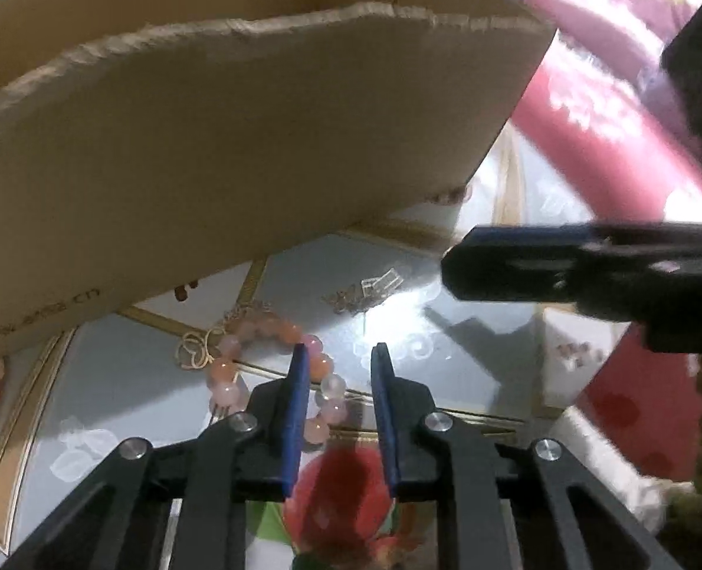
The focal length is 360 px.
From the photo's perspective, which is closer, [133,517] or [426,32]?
[133,517]

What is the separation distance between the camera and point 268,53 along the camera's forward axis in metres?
0.074

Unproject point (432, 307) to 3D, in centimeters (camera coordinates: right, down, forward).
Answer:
(3.8, 1.1, 16.7)

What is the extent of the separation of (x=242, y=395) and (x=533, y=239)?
11.9cm

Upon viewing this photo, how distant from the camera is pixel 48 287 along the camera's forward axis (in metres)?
0.098

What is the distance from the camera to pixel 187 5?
0.634 feet

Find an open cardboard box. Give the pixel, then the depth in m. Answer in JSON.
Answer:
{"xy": [197, 151], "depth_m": 0.091}

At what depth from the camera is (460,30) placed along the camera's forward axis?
0.307 feet

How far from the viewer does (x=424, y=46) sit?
0.094m

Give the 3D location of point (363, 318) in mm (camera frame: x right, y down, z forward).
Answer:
(6, 14, 158)

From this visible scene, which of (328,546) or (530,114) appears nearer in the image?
(328,546)

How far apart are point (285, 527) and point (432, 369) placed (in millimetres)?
90

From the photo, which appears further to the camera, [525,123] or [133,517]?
[525,123]

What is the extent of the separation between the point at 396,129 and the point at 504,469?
11.8 cm

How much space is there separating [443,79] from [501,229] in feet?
0.206

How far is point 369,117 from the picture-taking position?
0.115 m

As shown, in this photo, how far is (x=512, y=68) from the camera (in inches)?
4.87

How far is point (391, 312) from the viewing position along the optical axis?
16.2 centimetres
